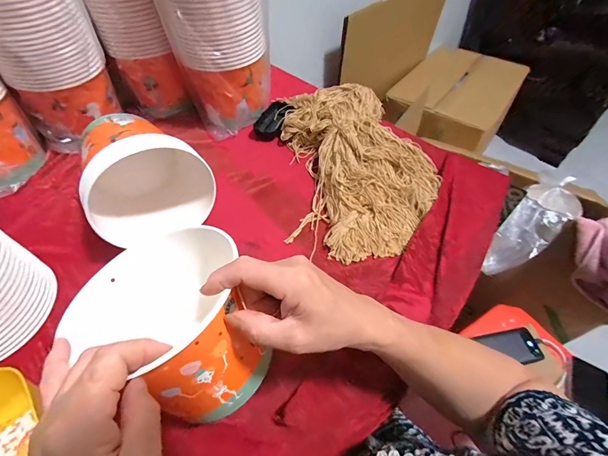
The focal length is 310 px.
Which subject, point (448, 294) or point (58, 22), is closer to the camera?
point (448, 294)

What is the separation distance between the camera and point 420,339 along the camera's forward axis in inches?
11.20

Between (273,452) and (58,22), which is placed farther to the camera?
(58,22)

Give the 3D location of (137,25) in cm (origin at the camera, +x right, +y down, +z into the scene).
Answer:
(-29.7, -36.0, 54.9)

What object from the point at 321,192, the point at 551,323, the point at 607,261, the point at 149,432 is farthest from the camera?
the point at 551,323

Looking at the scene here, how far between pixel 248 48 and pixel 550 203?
3.476 ft

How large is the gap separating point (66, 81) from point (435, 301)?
0.694 meters

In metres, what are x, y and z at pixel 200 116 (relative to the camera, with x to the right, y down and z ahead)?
(-0.231, -0.249, 0.689)

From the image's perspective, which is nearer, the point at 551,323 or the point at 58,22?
the point at 58,22

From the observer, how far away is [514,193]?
545 mm

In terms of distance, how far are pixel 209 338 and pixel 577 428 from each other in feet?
0.946

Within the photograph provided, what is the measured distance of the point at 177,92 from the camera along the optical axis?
2.113 feet

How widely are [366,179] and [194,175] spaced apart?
0.301m

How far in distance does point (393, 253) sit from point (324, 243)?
4.16 inches

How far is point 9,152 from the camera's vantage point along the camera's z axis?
0.545 metres

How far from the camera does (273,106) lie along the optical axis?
2.284 ft

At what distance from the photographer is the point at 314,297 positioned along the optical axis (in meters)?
0.233

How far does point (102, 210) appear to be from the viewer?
0.485m

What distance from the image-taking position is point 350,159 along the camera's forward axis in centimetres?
52.4

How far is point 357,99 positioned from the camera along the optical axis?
2.014ft

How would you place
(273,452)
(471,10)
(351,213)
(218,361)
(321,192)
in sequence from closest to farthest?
(218,361), (273,452), (351,213), (321,192), (471,10)

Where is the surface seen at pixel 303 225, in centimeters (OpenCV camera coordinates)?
(-0.1, -0.4, 50.2)

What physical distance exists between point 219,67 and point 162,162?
20.4 centimetres
